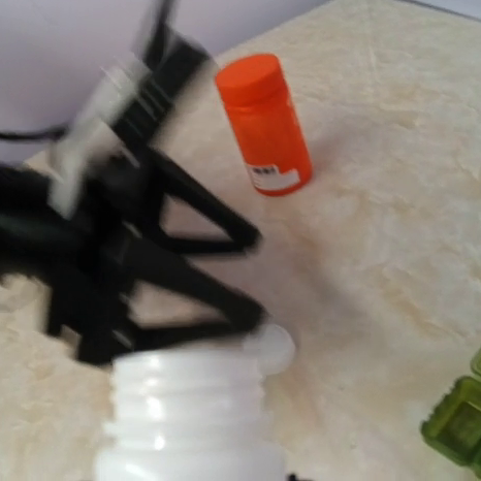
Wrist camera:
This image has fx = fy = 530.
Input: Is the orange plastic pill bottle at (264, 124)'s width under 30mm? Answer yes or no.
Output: No
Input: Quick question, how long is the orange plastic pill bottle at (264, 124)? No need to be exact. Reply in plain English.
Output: A ruler laid along the orange plastic pill bottle at (264, 124) would read about 114mm.
